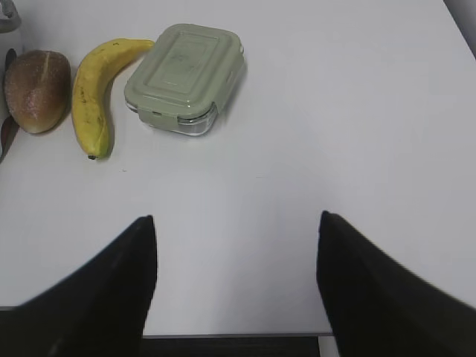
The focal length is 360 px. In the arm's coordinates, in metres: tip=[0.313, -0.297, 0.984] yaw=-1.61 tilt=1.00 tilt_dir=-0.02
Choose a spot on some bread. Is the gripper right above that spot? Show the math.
Bread: pixel (39, 76)
Going straight down, the gripper lands at: (241, 338)
Offset right in the picture: about -0.223 m
Offset up in the picture: about 0.267 m
Picture right, in the arm's axes = (cos(yaw), sin(yaw)) = (cos(-1.61), sin(-1.61)) = (-0.039, -0.999)
Picture up, in the arm's axes = (-sin(yaw), cos(yaw)) = (0.999, -0.039)
Move = offset right * picture right + offset up * picture up = -0.223 * (-0.039, -0.999) + 0.267 * (0.999, -0.039) = (0.275, 0.212) m
Goal = tip + move = (0.313, -0.297) + (0.275, 0.212) = (0.588, -0.085) m
Length of the move = sqrt(0.275^2 + 0.212^2) = 0.347 m
Lined up (within 0.02 m)? 0.347 >= 0.02, so no
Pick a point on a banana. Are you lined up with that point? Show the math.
Banana: pixel (111, 56)
Going straight down, the gripper lands at: (241, 338)
Offset right in the picture: about -0.159 m
Offset up in the picture: about 0.329 m
Picture right, in the arm's axes = (cos(yaw), sin(yaw)) = (cos(-1.61), sin(-1.61)) = (-0.039, -0.999)
Picture up, in the arm's axes = (-sin(yaw), cos(yaw)) = (0.999, -0.039)
Move = offset right * picture right + offset up * picture up = -0.159 * (-0.039, -0.999) + 0.329 * (0.999, -0.039) = (0.335, 0.146) m
Goal = tip + move = (0.313, -0.297) + (0.335, 0.146) = (0.648, -0.151) m
Length of the move = sqrt(0.335^2 + 0.146^2) = 0.365 m
Lined up (within 0.02 m)? 0.365 >= 0.02, so no
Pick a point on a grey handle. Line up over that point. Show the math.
Grey handle: pixel (10, 24)
Going straight down, the gripper lands at: (241, 338)
Offset right in the picture: about -0.260 m
Offset up in the picture: about 0.327 m
Picture right, in the arm's axes = (cos(yaw), sin(yaw)) = (cos(-1.61), sin(-1.61)) = (-0.039, -0.999)
Picture up, in the arm's axes = (-sin(yaw), cos(yaw)) = (0.999, -0.039)
Move = offset right * picture right + offset up * picture up = -0.260 * (-0.039, -0.999) + 0.327 * (0.999, -0.039) = (0.337, 0.247) m
Goal = tip + move = (0.313, -0.297) + (0.337, 0.247) = (0.650, -0.050) m
Length of the move = sqrt(0.337^2 + 0.247^2) = 0.418 m
Lined up already (within 0.02 m)? 0.418 >= 0.02, so no
